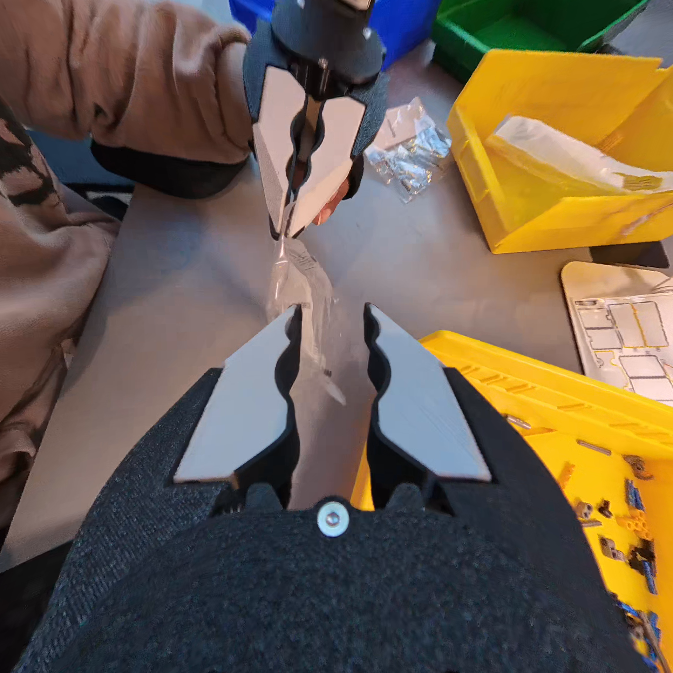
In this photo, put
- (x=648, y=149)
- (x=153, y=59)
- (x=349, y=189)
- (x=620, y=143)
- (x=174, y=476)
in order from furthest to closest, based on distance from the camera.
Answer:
(x=620, y=143) > (x=648, y=149) > (x=153, y=59) > (x=349, y=189) > (x=174, y=476)

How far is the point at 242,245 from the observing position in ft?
1.048

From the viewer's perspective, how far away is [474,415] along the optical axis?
0.077 metres

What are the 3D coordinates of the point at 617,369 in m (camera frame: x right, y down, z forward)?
(0.309, 0.037, 0.310)

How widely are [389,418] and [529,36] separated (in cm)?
80.8

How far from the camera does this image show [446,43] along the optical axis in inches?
17.07

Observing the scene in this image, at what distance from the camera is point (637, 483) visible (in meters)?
0.275

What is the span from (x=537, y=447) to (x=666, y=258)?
353mm

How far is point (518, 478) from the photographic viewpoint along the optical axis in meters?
0.062

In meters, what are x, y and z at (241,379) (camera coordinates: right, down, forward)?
(-0.030, 0.013, 0.089)

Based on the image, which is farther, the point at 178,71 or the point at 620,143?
the point at 620,143

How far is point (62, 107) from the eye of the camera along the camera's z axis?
0.263 m

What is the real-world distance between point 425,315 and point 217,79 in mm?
294

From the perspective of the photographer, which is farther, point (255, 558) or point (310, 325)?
point (310, 325)

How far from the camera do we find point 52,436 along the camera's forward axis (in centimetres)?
23.8

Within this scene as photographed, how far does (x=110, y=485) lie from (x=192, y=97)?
0.327 meters

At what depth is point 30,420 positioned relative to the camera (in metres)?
0.237

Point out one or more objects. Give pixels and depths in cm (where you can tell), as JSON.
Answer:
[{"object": "printed sheet", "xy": [619, 327], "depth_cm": 32.7}, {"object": "clear bag", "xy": [302, 287]}, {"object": "crumpled bag", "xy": [408, 156], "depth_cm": 38.6}]
